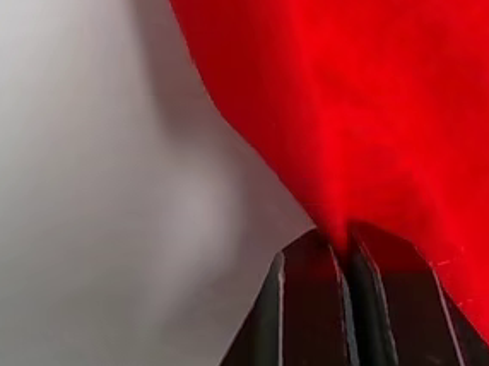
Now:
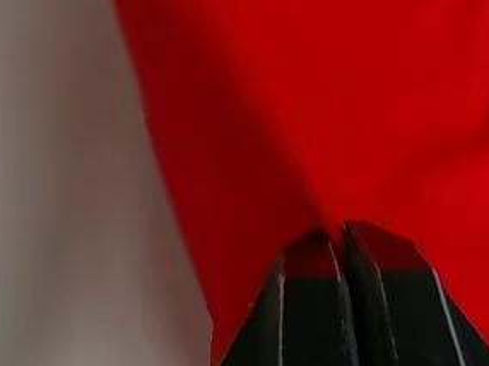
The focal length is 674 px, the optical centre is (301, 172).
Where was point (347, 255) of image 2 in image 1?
on the gripper
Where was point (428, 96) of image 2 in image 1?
out of view
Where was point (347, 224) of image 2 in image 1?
on the gripper
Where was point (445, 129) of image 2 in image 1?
out of view
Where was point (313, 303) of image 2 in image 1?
on the gripper
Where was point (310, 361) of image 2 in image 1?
on the gripper
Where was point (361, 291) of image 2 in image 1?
on the gripper
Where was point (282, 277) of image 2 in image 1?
on the gripper
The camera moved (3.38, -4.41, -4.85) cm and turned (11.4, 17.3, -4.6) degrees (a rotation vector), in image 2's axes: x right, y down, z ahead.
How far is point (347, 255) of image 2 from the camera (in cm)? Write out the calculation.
Same point in image 1: it moves with the camera, so can't triangulate
Estimated depth ≈ 8.6 cm
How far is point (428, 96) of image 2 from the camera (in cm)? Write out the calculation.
Same point in image 1: out of view, so can't triangulate
Estimated depth ≈ 23.7 cm
